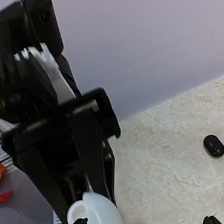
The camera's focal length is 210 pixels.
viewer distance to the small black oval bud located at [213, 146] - 441 mm.
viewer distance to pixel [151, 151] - 542 mm.
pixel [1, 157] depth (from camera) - 883 mm.
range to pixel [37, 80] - 100 mm.
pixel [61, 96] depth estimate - 166 mm.
